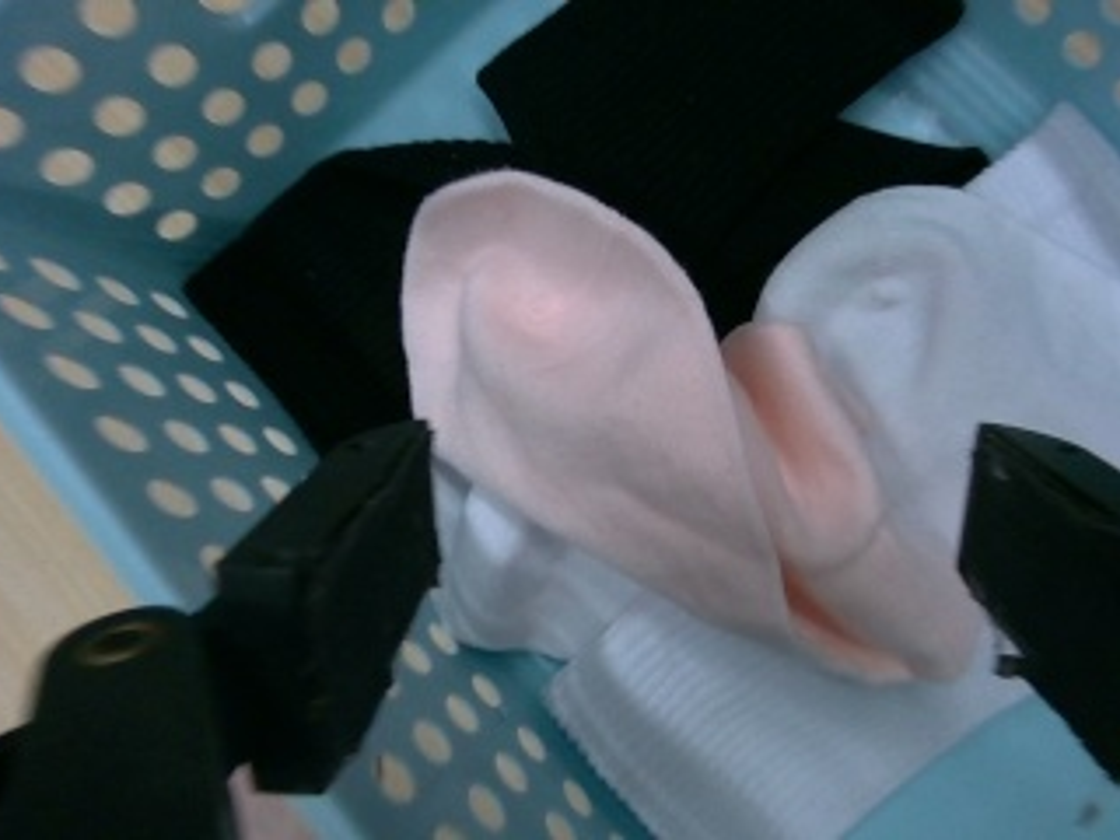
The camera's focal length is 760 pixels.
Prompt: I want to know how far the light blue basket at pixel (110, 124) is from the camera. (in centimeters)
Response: 15.4 centimeters

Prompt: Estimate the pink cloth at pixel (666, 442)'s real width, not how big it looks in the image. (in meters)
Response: 0.055 meters

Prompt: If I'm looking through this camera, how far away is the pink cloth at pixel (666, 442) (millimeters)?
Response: 135 millimeters

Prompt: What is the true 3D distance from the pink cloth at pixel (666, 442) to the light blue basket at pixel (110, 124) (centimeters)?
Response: 13.1 centimeters

